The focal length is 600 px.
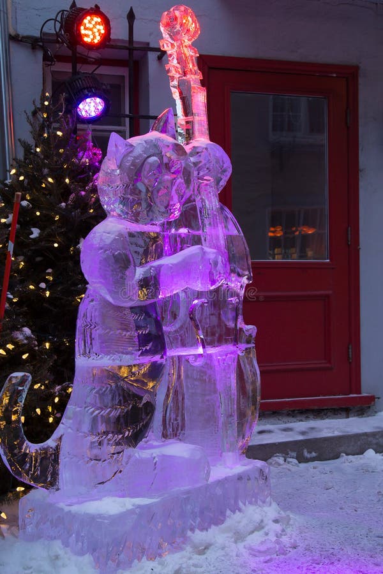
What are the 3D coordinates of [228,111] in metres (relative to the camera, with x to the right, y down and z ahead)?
(0.29, -1.39, 4.76)

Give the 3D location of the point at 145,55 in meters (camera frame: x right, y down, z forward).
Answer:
(-0.35, -1.79, 4.66)

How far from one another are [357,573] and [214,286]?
123cm

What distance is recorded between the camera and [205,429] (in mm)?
2479

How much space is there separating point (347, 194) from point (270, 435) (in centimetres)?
213

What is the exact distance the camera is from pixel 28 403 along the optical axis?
2848 mm

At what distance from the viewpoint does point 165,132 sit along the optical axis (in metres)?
2.46

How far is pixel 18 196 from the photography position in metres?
2.29

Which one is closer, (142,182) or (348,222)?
(142,182)

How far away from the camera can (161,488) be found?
228cm

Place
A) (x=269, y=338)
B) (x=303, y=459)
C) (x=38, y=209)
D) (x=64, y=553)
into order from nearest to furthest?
(x=64, y=553)
(x=38, y=209)
(x=303, y=459)
(x=269, y=338)

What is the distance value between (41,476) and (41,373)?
2.44ft

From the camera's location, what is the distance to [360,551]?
2545 millimetres

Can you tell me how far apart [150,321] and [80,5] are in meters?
3.15

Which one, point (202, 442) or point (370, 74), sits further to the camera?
point (370, 74)

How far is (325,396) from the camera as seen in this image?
4941mm

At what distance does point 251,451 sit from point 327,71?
311 cm

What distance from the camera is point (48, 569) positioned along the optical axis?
2104 mm

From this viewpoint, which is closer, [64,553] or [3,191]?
[64,553]

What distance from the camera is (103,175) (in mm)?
2283

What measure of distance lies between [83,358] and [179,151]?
2.88ft

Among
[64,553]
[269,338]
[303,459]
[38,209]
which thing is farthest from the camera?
[269,338]

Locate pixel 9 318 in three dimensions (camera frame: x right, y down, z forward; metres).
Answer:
(-0.87, 0.15, 2.89)
